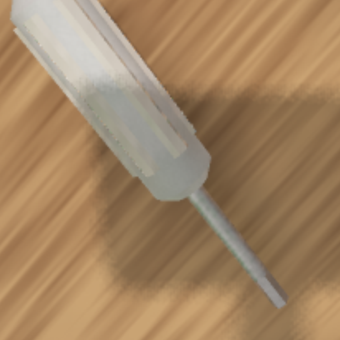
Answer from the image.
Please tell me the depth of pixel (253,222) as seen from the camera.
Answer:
0.159 m.
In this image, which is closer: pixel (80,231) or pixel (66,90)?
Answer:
Pixel (66,90).
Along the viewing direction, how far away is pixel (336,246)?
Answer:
0.162 m.
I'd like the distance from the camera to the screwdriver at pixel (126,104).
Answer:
0.130 m.
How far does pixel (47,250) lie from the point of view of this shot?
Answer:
0.163 m.
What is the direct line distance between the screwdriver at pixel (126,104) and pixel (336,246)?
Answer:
0.069 m.
